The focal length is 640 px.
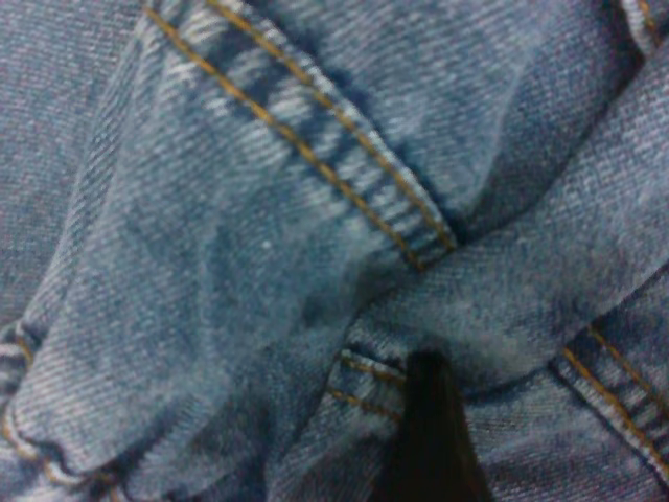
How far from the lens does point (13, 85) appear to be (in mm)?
116

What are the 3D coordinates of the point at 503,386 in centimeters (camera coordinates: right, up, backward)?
(3.1, -2.4, -12.2)

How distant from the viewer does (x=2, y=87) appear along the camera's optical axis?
0.115 meters

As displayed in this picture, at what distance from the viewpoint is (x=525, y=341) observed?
11.5 cm

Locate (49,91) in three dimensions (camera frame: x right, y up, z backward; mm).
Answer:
(-52, 30, -116)

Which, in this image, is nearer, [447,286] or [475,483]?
[475,483]

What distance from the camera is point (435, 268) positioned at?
0.114 metres

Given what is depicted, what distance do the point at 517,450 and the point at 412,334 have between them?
32 millimetres

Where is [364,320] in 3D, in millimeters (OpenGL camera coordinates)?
(4, -11, -118)

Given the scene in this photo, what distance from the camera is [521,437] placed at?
4.76 inches

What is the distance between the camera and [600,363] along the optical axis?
4.69 inches

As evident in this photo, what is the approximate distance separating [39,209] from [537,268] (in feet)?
0.303

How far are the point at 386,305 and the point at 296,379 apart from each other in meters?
0.022

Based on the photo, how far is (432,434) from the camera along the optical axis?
0.312 feet

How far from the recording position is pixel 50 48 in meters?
0.114

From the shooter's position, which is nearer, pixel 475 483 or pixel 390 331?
pixel 475 483

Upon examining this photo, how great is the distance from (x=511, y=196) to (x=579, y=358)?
3.3cm

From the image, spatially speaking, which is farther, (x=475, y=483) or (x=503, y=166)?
(x=503, y=166)

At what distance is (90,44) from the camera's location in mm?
114

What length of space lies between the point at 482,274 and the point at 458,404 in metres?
0.023
